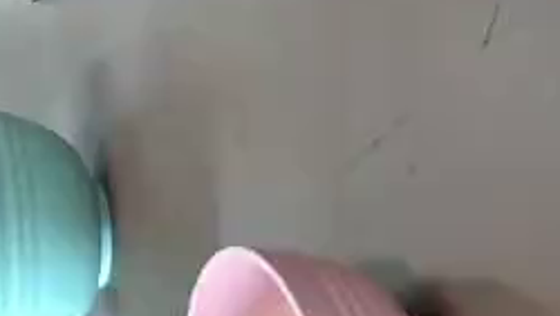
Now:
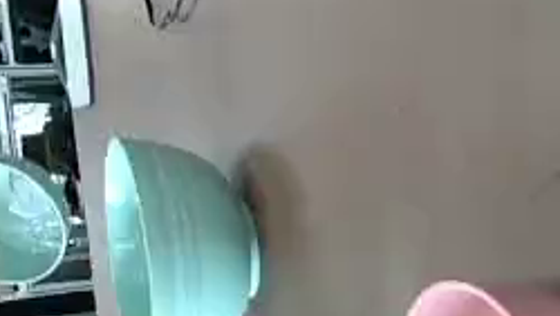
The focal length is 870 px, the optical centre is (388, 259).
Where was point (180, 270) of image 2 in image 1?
[15, 248]
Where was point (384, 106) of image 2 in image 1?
[225, 74]
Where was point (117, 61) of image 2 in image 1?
[0, 38]
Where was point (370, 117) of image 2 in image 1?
[213, 87]
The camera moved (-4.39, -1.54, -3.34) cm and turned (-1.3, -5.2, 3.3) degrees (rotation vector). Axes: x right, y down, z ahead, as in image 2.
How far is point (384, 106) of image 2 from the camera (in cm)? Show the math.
Match in image 1: (225, 74)
Lens distortion: small
With the camera's turn undone = (225, 74) rotated by (1.3, 5.2, -3.3) degrees = (294, 63)
Shift in x = 294 − 384 = -90 px
Pixels from centre = 294 − 388 = -94 px
Depth = (focal length × move right − pixels from centre × move ahead) ÷ shift = (870 × (-4.39) − (-94) × (-3.34)) ÷ (-90) = (-3819.3 − 313.96) ÷ (-90) = -4133.26 ÷ (-90) = 45.9 cm
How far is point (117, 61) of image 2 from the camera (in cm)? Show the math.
Match in image 1: (0, 38)
Lens distortion: small
With the camera's turn undone = (0, 38) rotated by (1.3, 5.2, -3.3) degrees = (77, 45)
Shift in x = 77 − 117 = -40 px
Pixels from centre = 77 − 388 = -311 px
Depth = (focal length × move right − pixels from centre × move ahead) ÷ shift = (870 × (-4.39) − (-311) × (-3.34)) ÷ (-40) = (-3819.3 − 1038.74) ÷ (-40) = -4858.04 ÷ (-40) = 121.5 cm
